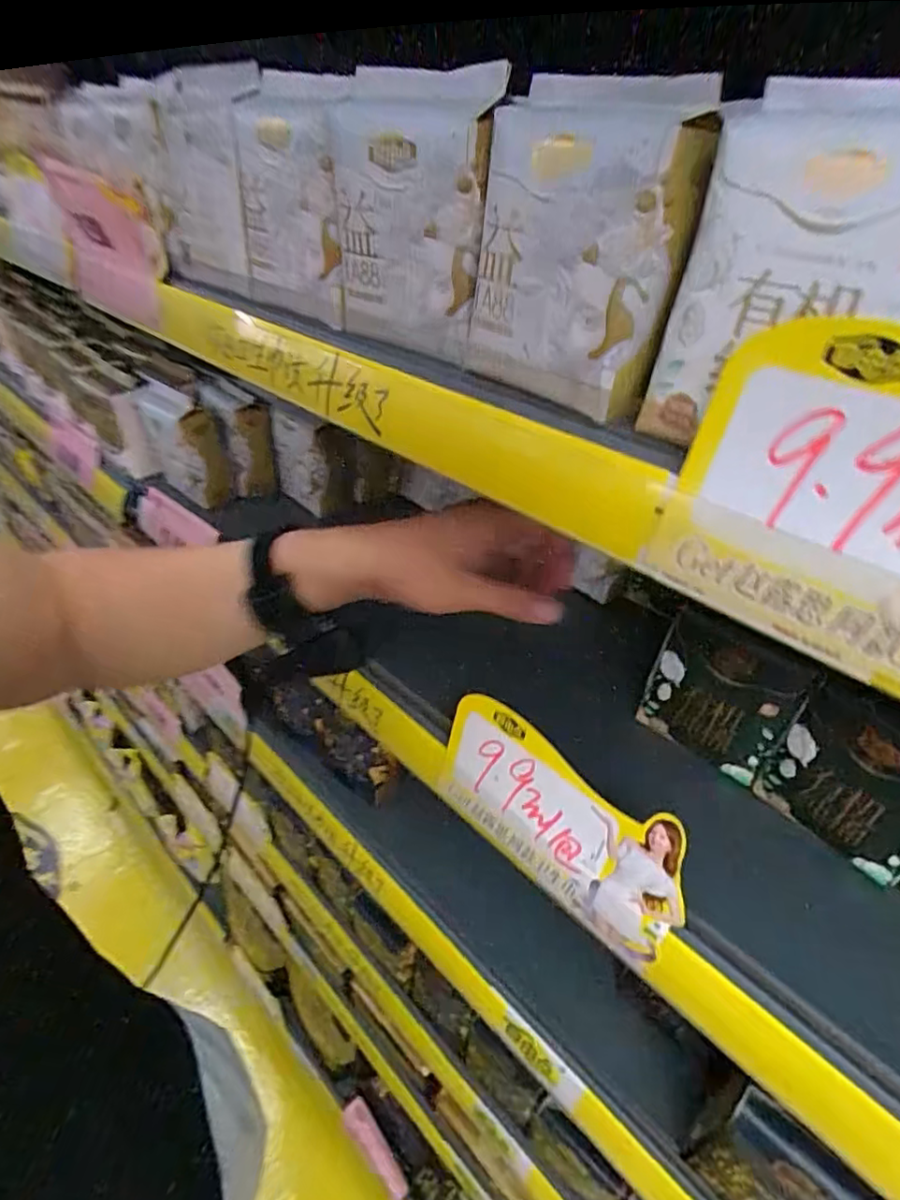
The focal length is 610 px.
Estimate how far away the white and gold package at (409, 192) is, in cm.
29.4
